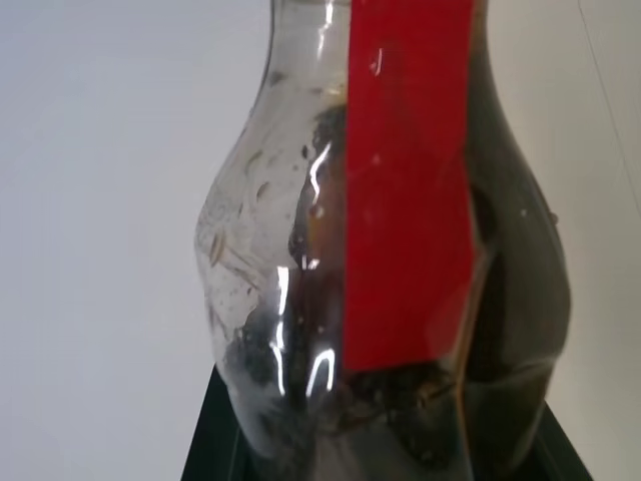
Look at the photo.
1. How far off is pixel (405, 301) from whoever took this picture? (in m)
0.067
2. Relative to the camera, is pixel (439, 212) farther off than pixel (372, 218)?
yes
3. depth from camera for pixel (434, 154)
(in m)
0.100
